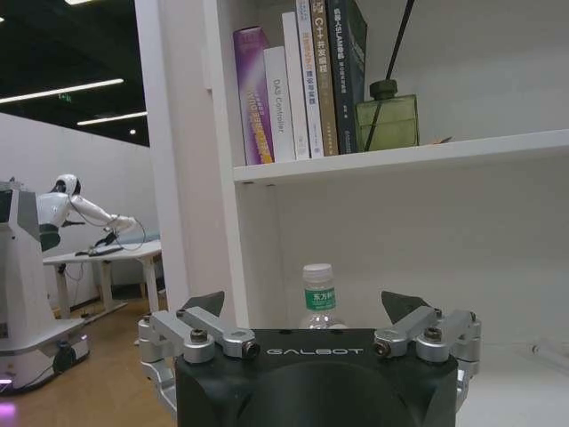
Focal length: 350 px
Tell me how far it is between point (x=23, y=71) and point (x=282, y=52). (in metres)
Around 7.096 m.
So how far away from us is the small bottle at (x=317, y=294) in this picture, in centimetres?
Around 46.4 cm.
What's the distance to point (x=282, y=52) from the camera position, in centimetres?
Around 49.2 cm.
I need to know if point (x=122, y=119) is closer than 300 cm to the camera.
No.
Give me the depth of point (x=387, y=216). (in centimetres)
Around 65.5 cm.
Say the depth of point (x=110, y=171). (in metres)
Around 4.665 m.
